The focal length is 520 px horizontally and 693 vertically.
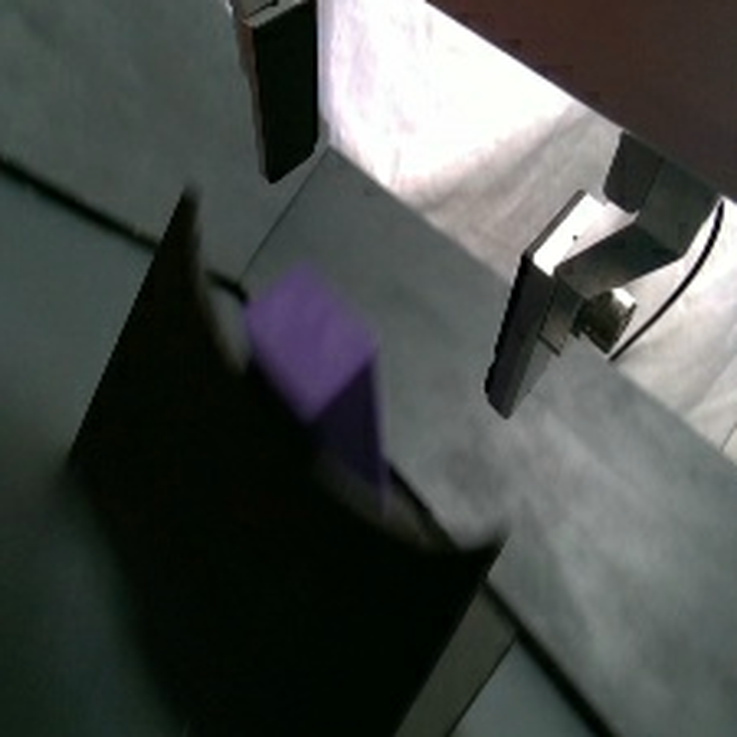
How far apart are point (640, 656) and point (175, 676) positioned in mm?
269

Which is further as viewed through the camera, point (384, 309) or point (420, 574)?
point (384, 309)

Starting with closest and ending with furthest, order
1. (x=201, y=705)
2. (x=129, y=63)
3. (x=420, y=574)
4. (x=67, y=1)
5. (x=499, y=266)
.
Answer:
(x=420, y=574) < (x=201, y=705) < (x=67, y=1) < (x=129, y=63) < (x=499, y=266)

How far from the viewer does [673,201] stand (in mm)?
85

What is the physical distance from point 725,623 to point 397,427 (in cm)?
21.6

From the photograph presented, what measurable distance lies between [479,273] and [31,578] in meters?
0.417

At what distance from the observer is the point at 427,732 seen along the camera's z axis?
0.167 m

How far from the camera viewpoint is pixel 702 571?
32.5 centimetres

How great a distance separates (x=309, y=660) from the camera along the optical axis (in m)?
0.113

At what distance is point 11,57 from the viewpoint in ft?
0.990

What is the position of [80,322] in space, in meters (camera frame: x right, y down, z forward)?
(-0.133, -0.016, 0.231)

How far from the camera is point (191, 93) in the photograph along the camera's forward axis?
16.78 inches

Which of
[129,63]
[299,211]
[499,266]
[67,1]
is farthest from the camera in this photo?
[499,266]

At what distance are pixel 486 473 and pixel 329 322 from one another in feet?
0.845

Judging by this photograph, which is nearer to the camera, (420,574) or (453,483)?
(420,574)

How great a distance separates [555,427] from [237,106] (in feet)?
1.156

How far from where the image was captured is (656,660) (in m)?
0.293

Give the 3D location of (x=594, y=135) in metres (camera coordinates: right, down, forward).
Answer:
(0.237, -0.184, 0.539)

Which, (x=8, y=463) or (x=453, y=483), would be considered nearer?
(x=8, y=463)

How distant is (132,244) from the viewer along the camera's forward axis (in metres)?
0.372

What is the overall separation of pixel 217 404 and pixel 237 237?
349 mm

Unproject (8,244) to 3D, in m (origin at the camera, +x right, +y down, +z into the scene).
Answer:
(-0.173, -0.045, 0.238)

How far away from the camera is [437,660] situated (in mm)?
102
